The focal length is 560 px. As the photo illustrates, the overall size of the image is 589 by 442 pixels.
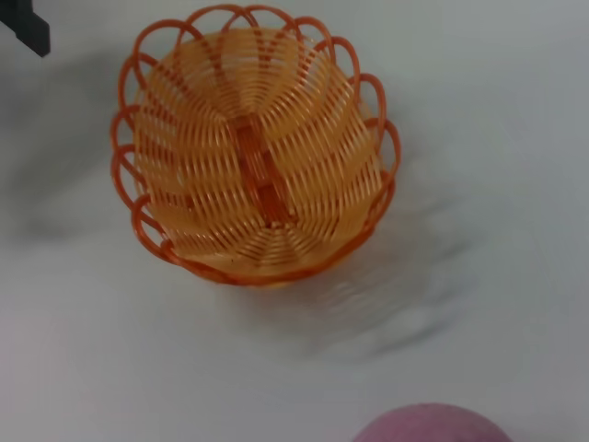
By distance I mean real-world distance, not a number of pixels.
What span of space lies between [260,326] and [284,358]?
1.9 cm

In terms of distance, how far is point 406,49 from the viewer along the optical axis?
0.34 metres

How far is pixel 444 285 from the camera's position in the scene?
0.25 m

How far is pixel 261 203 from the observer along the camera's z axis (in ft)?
0.90

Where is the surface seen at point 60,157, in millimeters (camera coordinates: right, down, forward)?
(-137, -37, 320)

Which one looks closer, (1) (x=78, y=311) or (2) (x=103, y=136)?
(1) (x=78, y=311)

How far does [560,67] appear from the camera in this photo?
1.029 ft

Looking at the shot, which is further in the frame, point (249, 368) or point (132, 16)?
point (132, 16)

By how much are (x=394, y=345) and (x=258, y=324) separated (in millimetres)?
60

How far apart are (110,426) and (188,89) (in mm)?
176

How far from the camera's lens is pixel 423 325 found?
0.24m

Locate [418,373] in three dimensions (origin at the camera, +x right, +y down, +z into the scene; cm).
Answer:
(4.8, 6.1, 22.8)

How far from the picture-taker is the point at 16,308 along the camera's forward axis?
267 millimetres

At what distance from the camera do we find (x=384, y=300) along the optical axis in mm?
248

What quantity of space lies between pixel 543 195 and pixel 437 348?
0.10 m

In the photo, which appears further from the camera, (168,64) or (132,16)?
(132,16)

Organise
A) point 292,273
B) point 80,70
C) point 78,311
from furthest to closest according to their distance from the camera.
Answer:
point 80,70
point 78,311
point 292,273

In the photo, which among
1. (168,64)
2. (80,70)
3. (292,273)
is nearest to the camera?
(292,273)

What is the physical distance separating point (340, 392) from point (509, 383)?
0.218 feet

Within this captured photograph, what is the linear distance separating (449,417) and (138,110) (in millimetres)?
201

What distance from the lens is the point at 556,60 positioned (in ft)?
1.04

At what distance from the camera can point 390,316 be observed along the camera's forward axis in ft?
0.80

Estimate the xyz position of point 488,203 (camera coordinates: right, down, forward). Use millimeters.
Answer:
(90, -9, 270)
